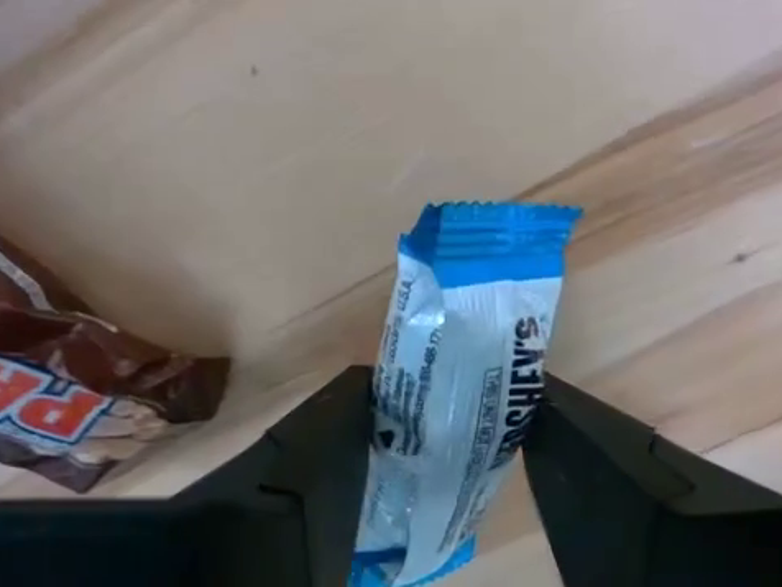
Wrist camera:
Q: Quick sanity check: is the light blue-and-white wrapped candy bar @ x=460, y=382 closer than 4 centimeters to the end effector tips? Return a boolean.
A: True
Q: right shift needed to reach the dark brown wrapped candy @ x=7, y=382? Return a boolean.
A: False
